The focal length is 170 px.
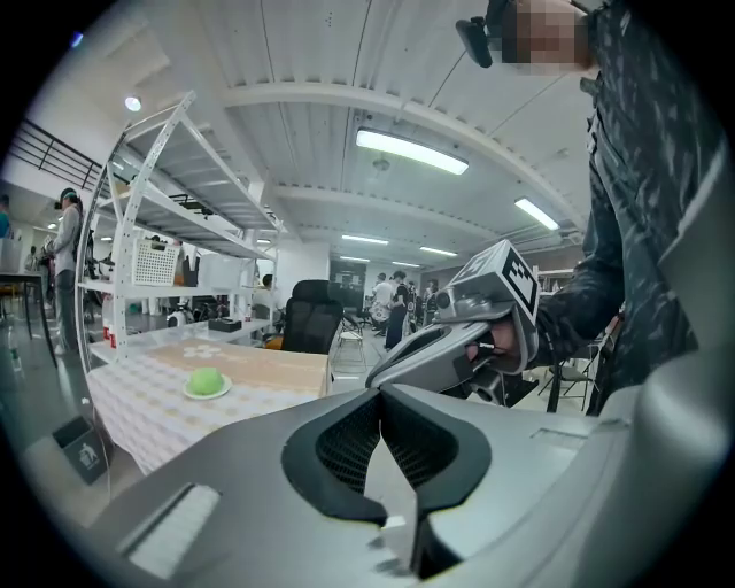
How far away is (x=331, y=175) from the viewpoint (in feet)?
8.006

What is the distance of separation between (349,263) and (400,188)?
2.658m

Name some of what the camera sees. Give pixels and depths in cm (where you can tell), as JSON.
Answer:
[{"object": "vegetable", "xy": [207, 380]}, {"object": "black office chair", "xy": [309, 324], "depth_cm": 120.5}]

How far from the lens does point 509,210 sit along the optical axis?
2613mm

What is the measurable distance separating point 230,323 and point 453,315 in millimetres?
1764

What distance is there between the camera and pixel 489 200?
2513mm

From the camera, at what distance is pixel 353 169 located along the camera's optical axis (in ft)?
7.476

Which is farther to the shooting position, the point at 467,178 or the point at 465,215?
the point at 465,215

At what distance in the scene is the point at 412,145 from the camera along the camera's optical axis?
1.337m

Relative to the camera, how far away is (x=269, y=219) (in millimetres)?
1806

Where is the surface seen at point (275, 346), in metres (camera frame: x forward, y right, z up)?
(1.488, -0.899, -0.482)

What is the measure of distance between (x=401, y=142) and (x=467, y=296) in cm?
187.6

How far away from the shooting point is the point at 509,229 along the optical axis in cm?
328.4

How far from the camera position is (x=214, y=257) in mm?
973

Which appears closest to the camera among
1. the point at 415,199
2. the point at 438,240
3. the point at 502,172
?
the point at 502,172

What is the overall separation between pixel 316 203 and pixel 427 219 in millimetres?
2464

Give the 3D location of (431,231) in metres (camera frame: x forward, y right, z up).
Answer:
(4.267, 1.608, 1.688)

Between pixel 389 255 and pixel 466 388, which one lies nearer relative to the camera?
pixel 466 388
